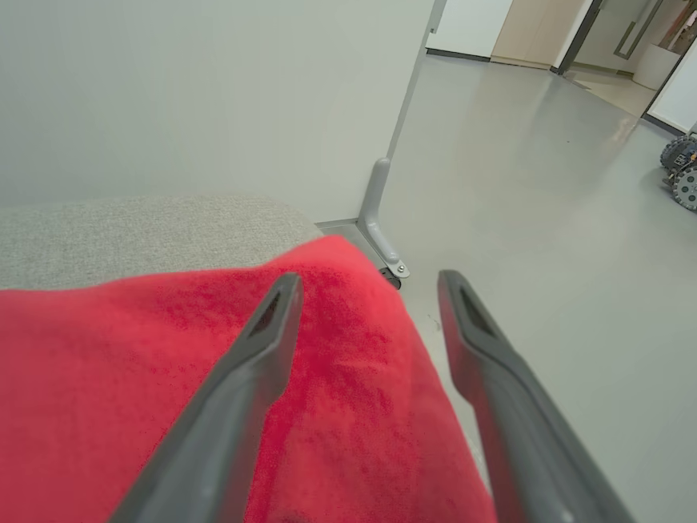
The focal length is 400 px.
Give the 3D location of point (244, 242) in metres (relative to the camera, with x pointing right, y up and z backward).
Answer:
(-0.096, 0.018, -0.367)

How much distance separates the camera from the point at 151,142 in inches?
24.23

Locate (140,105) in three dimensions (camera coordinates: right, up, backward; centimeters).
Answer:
(-30.6, 23.0, -57.3)

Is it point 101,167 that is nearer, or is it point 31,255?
point 31,255

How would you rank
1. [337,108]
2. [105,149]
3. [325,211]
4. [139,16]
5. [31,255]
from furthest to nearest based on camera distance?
[325,211] > [337,108] > [105,149] > [139,16] > [31,255]

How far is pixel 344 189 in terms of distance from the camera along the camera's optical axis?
88.5 centimetres

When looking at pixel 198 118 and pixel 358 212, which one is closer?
pixel 198 118

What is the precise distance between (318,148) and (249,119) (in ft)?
0.51

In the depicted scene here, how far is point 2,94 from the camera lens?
19.14 inches

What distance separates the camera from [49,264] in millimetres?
286

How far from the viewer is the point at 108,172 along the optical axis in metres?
0.61

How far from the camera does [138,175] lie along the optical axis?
0.64 meters

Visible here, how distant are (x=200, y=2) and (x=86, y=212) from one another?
1.188 ft

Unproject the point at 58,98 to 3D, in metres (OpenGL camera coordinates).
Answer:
(-0.390, 0.219, -0.519)

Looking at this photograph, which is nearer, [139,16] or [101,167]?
[139,16]

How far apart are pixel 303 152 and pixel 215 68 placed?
22.5cm

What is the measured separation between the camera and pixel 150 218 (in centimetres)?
35.6

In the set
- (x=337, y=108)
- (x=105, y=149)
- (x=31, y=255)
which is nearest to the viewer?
(x=31, y=255)

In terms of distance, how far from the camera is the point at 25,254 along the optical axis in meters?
0.29

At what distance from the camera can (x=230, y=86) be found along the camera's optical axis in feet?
2.03

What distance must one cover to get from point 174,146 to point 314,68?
0.27 m

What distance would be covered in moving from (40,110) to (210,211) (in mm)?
345

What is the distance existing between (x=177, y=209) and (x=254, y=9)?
0.37 metres
